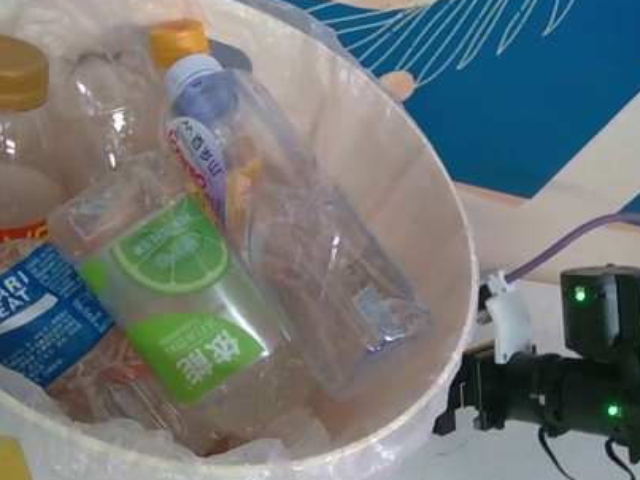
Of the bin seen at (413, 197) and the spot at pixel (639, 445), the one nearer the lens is the bin seen at (413, 197).
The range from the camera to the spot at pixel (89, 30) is 32.5 cm.
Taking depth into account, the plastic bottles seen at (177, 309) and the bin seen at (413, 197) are 15.7 cm apart.
